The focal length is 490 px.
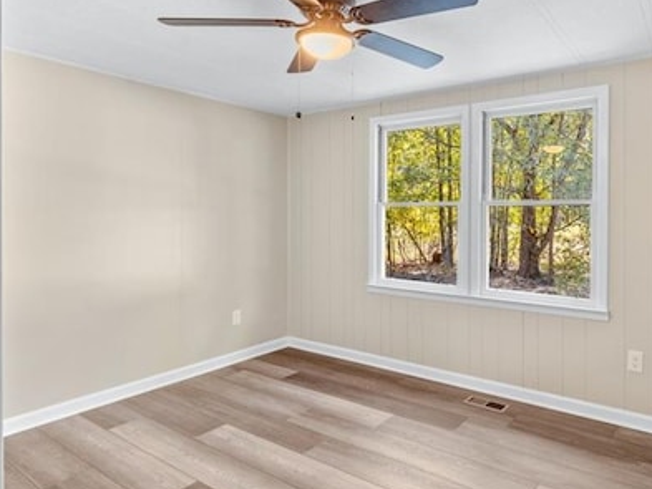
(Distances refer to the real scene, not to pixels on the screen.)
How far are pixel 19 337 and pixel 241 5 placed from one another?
2.39 metres

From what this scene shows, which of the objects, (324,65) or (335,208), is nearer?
(324,65)

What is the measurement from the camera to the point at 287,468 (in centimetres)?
265

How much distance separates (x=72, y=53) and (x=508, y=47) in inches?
102

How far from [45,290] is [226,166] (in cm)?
161

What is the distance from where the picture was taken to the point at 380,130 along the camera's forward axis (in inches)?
164

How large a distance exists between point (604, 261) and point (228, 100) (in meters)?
3.19

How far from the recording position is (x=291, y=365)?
430 centimetres

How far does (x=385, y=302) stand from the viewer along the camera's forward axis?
4112 millimetres

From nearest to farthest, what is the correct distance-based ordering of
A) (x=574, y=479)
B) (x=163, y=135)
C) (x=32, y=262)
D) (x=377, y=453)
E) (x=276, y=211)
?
(x=574, y=479) < (x=377, y=453) < (x=32, y=262) < (x=163, y=135) < (x=276, y=211)

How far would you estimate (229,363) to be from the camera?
439cm

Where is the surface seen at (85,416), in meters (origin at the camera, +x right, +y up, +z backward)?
(-1.50, -1.10, -3.47)

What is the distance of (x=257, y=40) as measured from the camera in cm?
278

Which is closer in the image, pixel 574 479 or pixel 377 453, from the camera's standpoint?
pixel 574 479

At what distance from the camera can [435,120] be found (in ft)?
12.4

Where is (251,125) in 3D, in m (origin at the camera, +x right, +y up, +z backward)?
(-0.63, 1.07, -4.48)

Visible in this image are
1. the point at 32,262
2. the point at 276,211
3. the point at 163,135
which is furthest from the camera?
the point at 276,211

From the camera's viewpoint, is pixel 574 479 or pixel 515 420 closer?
pixel 574 479

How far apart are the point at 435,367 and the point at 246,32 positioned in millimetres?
2711

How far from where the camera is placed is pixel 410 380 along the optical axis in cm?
381

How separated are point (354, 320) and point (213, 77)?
227cm

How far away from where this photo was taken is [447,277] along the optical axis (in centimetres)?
385

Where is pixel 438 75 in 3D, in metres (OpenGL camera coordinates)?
(0.78, 1.17, -3.22)
